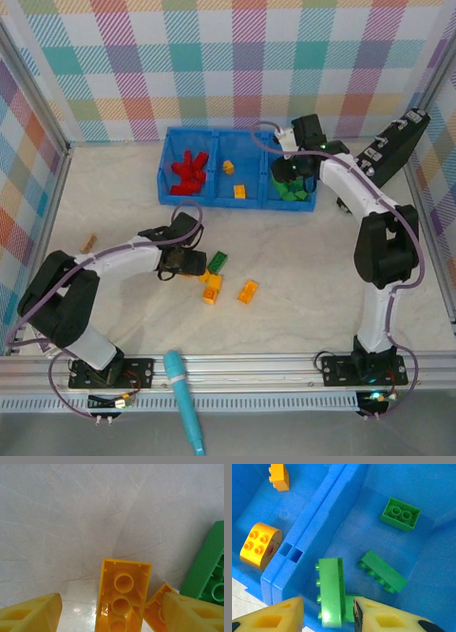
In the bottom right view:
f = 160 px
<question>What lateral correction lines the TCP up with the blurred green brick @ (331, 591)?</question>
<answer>0.2 cm right</answer>
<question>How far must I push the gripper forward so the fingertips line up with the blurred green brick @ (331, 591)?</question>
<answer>1.5 cm</answer>
